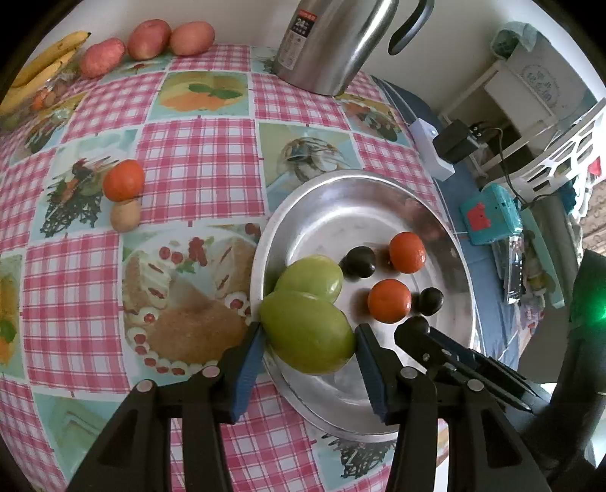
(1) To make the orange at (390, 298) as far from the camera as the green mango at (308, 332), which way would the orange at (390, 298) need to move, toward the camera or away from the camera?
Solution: toward the camera
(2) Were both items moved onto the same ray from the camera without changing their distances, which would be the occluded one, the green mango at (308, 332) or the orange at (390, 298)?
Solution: the orange
